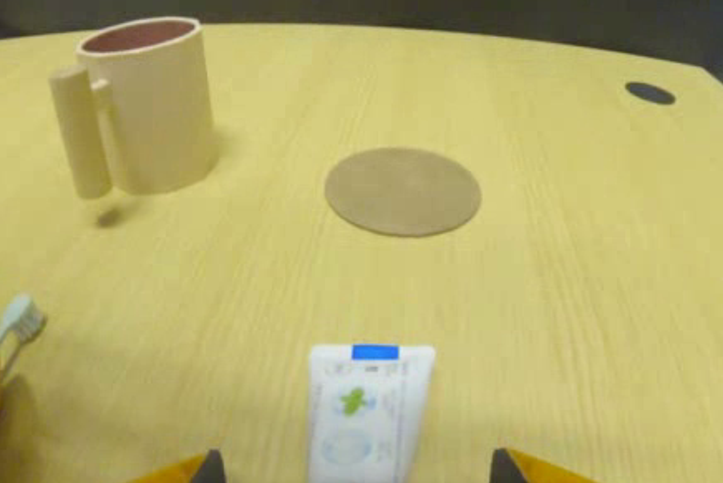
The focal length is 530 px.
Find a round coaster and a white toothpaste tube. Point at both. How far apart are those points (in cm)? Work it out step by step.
Round coaster: at (405, 191), depth ~ 29.5 cm
White toothpaste tube: at (368, 379), depth ~ 18.4 cm
Gap across the image ~ 8.7 cm
Depth gap = 29.5 - 18.4 = 11.1 cm
Total distance = sqrt(gap across the image**2 + depth gap**2) = sqrt(8.7**2 + 11.1**2) = 14.1 cm
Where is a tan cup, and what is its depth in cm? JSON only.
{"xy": [133, 92], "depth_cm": 24.4}
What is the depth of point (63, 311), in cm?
21.2
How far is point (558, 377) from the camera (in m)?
0.19
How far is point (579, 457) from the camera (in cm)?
16.2
